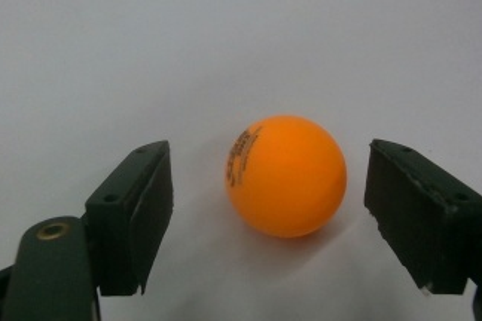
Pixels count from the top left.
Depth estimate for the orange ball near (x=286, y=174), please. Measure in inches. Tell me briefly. The camera sees the orange ball near (x=286, y=174) at a depth of 3.7 in.
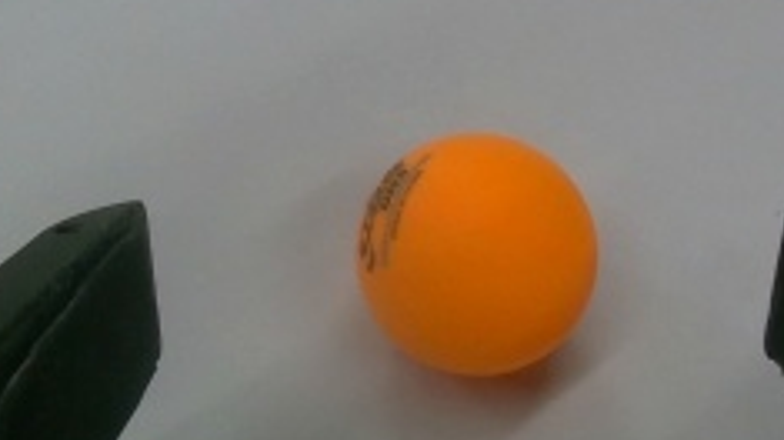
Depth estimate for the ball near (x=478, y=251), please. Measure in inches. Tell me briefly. The camera sees the ball near (x=478, y=251) at a depth of 4.2 in.
